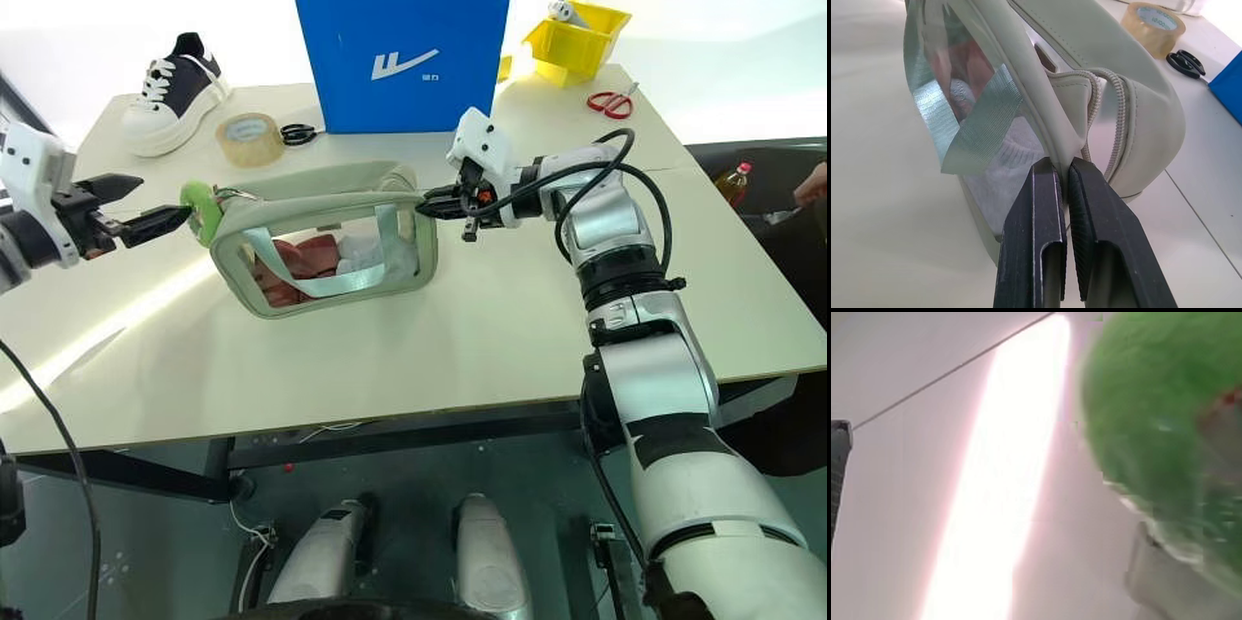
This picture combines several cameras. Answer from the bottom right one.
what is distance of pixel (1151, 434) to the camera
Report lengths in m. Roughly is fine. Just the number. 0.12
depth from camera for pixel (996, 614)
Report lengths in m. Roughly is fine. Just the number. 0.24
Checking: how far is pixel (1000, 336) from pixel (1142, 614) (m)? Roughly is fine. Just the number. 0.17
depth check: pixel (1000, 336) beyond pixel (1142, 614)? yes
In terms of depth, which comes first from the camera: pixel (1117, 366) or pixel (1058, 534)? pixel (1117, 366)
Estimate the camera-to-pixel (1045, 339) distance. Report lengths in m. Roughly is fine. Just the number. 0.33
